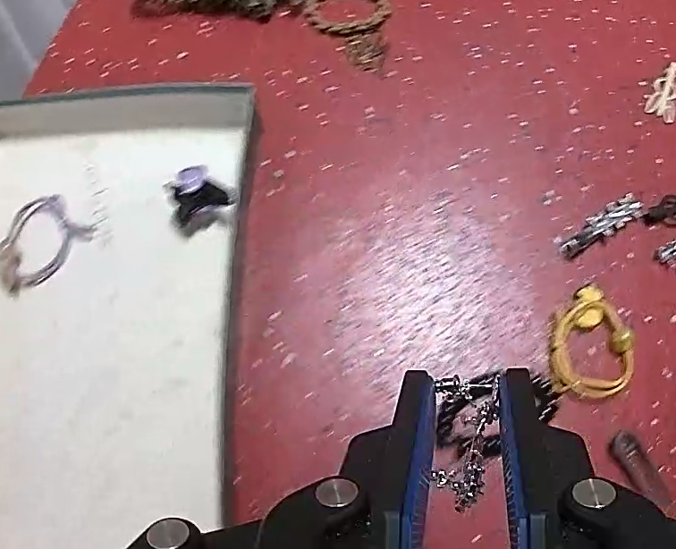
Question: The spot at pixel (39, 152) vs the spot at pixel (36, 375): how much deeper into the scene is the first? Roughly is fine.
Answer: about 5 cm

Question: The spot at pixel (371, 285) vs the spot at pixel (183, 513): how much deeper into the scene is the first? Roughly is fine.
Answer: about 4 cm

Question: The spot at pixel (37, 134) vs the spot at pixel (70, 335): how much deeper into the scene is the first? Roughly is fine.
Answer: about 5 cm

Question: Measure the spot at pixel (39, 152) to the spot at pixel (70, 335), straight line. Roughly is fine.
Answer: about 13 cm

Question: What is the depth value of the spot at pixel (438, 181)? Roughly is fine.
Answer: about 31 cm

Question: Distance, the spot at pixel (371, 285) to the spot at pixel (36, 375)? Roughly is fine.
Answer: about 20 cm

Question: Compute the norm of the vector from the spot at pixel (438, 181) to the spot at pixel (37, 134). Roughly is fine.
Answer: about 27 cm

